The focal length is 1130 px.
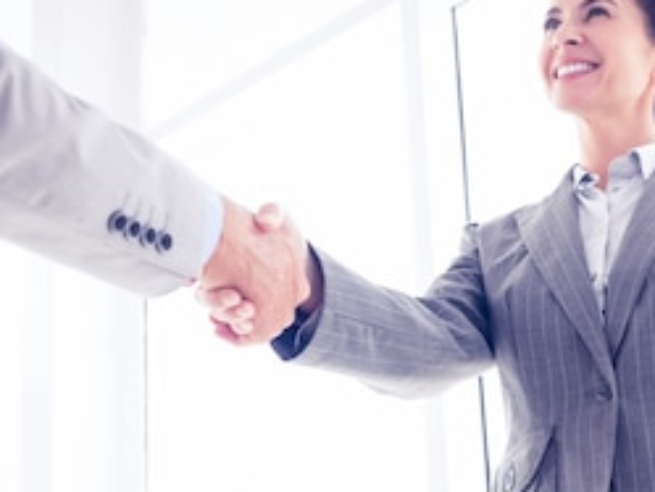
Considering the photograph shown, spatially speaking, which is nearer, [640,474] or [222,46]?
[640,474]

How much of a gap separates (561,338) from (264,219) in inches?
16.2

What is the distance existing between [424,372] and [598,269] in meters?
0.27

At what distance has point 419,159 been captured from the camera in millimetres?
2555

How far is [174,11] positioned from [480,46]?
1205 mm

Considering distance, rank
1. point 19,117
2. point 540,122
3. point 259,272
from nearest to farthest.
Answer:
point 19,117, point 259,272, point 540,122

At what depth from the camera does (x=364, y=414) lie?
10.6 ft

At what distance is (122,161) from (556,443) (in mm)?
597

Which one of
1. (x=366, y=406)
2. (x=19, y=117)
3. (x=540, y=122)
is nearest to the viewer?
(x=19, y=117)

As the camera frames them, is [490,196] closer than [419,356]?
No

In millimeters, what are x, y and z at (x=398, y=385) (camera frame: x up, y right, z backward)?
(-192, 98, -1548)

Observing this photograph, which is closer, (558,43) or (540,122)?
(558,43)

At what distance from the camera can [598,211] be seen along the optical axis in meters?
1.55

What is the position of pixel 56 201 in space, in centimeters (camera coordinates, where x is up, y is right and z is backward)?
(4, -27, -121)

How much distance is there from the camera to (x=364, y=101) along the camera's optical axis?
2982 mm

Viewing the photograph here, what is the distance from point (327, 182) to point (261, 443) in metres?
0.87

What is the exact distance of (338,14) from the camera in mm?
3015

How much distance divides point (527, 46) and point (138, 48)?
1.44 meters

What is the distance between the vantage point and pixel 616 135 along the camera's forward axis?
1.65 m

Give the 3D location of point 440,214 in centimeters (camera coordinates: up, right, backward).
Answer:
(7, 25, -252)

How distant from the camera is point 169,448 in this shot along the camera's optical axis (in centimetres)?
333

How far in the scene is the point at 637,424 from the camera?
127 cm

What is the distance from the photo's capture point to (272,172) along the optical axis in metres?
3.27
